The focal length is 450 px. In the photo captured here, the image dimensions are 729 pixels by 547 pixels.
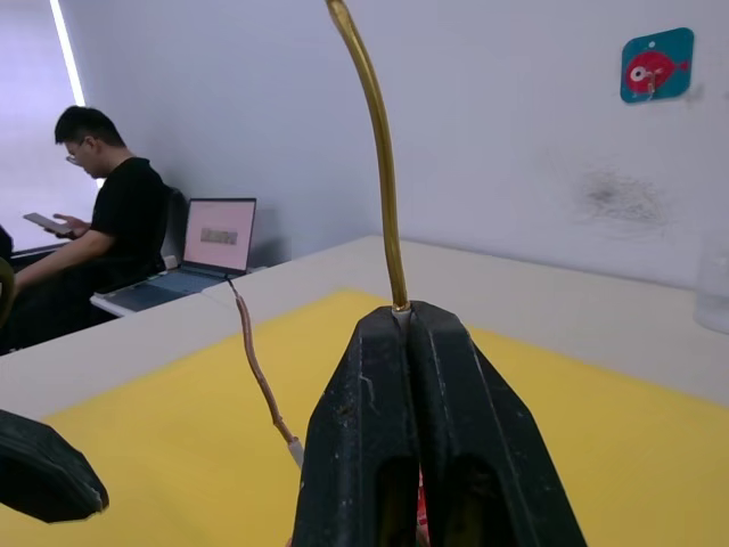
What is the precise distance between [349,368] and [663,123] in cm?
61.5

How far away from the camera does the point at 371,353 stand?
7.4 cm

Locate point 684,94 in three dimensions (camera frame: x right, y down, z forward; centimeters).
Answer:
(37.1, -20.5, 50.9)

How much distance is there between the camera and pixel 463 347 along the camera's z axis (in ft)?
0.244

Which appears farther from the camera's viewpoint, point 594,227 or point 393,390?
point 594,227

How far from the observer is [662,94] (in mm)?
524

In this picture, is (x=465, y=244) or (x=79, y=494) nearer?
(x=79, y=494)

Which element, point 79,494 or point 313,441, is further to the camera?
point 79,494

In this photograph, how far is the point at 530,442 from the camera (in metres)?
0.062

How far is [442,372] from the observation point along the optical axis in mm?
68

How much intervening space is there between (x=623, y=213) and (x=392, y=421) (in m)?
0.634

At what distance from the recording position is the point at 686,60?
500 millimetres

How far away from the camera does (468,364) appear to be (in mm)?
70

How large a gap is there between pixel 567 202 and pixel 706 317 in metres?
0.242

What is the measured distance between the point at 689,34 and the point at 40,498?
677 mm

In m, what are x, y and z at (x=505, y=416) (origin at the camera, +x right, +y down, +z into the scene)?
(0.020, 0.021, 0.064)

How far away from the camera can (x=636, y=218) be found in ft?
1.890
